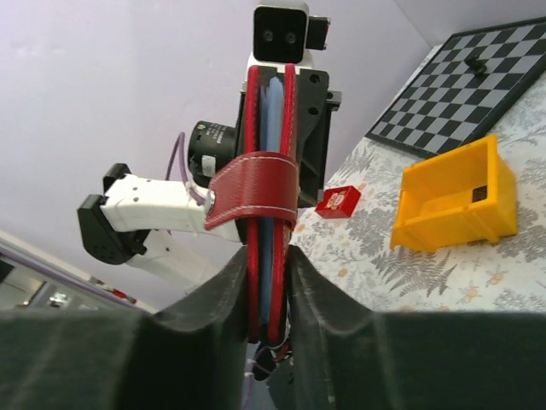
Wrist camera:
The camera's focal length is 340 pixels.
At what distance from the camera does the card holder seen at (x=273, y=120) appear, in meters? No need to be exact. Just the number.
0.13
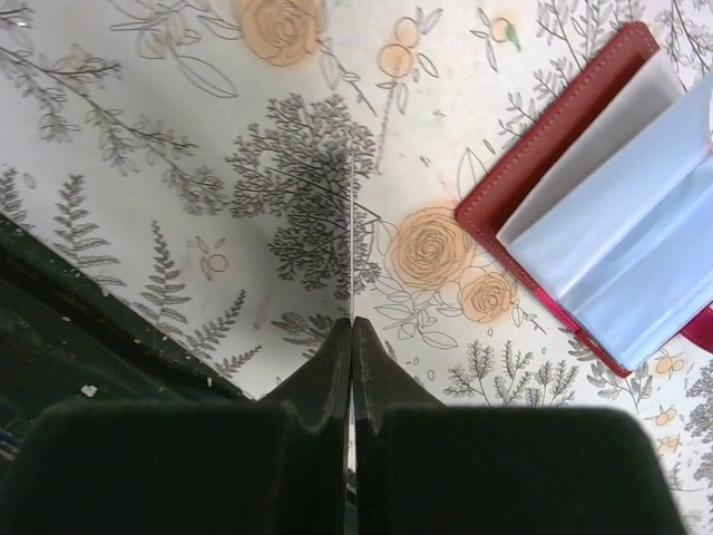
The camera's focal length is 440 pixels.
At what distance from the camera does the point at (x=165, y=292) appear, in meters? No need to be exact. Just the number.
0.17
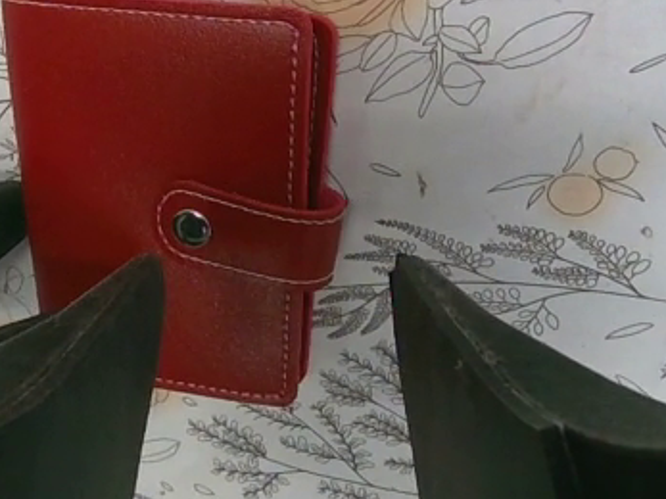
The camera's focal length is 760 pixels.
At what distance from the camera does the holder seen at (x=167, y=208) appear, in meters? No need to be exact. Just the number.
0.18
